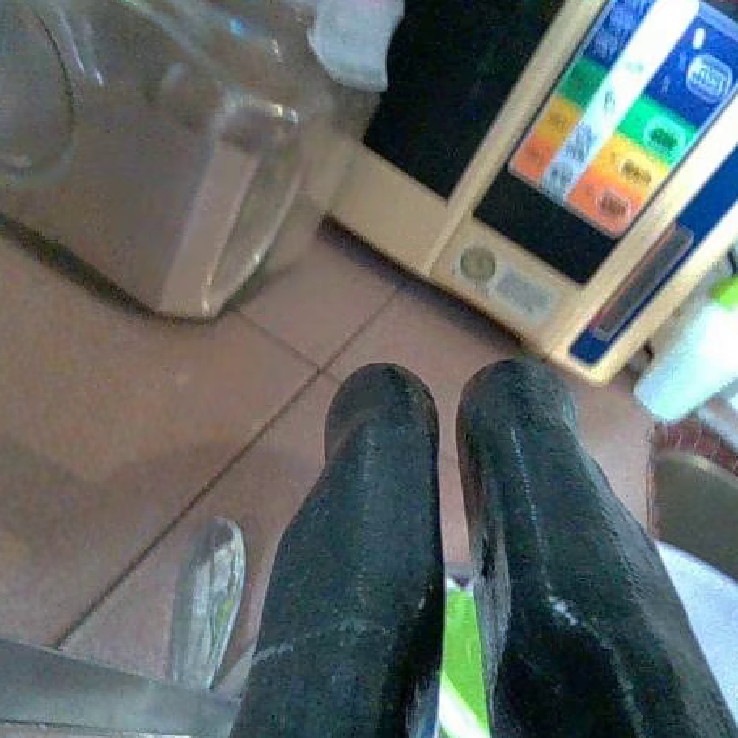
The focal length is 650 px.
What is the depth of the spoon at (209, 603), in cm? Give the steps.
Real size ≈ 1.8 cm
Edge pixels: (175, 596), (236, 609)
Size in pixels = sqrt((236 - 175)^2 + (609 - 596)^2) = 62 px
Depth = focal length * real size / size in pixels = 650 * 1.8 / 62 = 18.9 cm
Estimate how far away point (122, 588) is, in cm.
18.3
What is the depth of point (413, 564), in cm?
6.2
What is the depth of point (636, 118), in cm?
29.7
